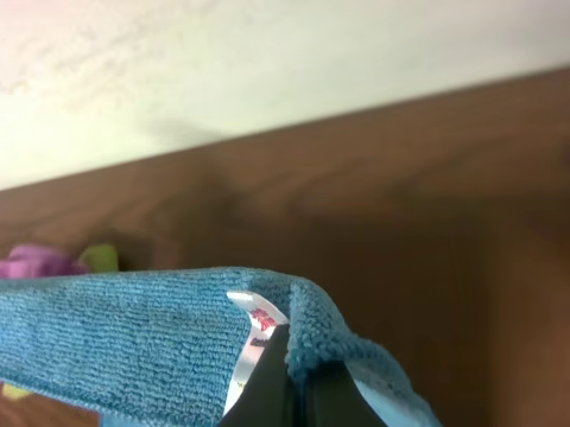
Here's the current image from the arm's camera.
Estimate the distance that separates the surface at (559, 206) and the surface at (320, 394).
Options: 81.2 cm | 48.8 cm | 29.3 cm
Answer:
29.3 cm
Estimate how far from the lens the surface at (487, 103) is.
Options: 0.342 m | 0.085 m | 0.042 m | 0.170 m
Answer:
0.342 m
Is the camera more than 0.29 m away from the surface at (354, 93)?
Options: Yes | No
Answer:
Yes
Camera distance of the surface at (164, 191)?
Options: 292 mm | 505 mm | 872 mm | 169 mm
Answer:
505 mm
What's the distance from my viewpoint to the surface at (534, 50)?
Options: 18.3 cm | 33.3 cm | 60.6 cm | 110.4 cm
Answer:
33.3 cm
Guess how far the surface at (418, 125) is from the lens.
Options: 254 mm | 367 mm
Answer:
367 mm
